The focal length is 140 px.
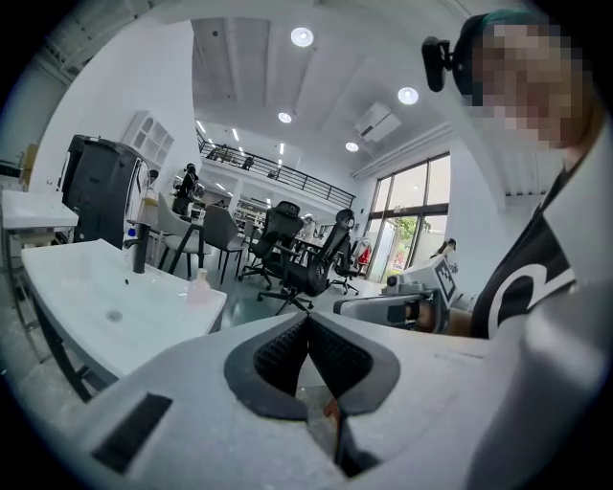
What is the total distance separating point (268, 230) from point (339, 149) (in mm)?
6673

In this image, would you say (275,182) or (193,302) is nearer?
(193,302)

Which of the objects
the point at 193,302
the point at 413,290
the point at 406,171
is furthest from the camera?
the point at 406,171

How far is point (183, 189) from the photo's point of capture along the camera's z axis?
264.4 centimetres

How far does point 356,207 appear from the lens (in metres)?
6.848

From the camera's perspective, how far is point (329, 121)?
5.045 meters

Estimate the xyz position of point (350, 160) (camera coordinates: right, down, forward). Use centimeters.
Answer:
(219.9, -417.5, 662.7)

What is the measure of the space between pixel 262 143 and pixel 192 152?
3.942m

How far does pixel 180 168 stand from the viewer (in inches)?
105.74

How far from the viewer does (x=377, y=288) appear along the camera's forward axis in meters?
4.050

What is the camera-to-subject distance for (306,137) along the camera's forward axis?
19.324 ft

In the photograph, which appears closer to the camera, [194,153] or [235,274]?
[235,274]

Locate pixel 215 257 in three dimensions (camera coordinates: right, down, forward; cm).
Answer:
(-157.3, 27.3, 222.8)

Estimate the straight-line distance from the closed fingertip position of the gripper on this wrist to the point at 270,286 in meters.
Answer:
1.815

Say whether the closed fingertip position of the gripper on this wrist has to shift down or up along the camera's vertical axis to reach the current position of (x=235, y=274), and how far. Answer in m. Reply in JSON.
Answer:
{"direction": "down", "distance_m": 0.404}

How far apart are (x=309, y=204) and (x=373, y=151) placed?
3.815 metres

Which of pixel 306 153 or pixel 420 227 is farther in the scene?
pixel 306 153

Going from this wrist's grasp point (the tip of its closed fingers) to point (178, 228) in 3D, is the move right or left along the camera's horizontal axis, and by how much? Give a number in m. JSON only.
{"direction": "left", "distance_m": 0.902}

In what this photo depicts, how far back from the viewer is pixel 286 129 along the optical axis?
5611 millimetres

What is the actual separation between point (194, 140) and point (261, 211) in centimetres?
440.7

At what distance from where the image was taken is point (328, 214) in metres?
7.202

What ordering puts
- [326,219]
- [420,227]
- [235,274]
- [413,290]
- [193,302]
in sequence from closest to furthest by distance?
1. [413,290]
2. [193,302]
3. [235,274]
4. [420,227]
5. [326,219]

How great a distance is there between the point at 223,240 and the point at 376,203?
634.7 cm

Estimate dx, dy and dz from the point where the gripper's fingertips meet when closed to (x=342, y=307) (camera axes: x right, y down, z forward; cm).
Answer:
(2.8, 1.4, 2.8)

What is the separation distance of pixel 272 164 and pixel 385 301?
7.575 meters

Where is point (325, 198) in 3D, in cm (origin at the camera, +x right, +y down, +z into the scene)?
(89.3, -212.7, 684.5)

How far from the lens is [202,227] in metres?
0.936
